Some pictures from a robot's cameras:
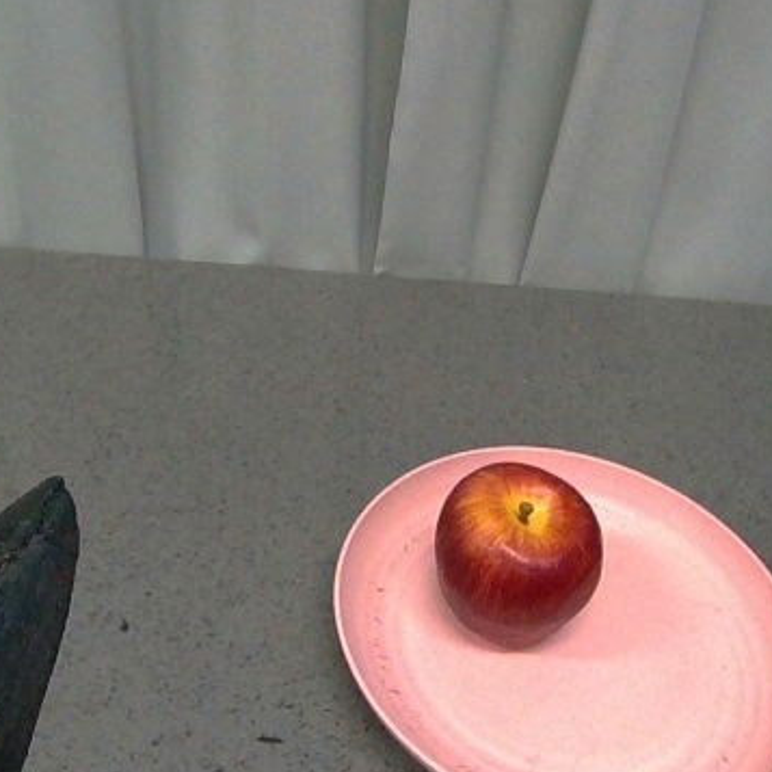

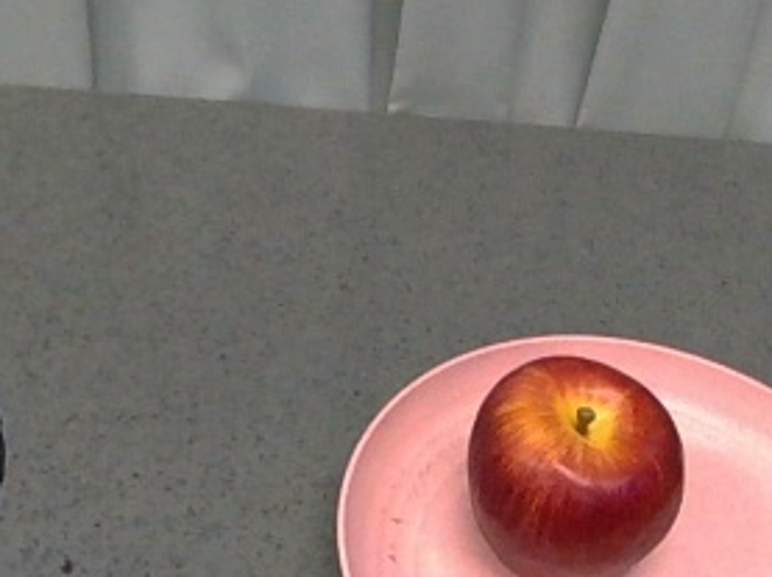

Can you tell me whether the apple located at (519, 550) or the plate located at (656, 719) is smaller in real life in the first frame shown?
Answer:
The apple
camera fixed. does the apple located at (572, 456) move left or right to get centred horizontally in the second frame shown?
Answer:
Left
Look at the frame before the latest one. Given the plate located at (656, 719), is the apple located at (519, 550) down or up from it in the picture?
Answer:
Up
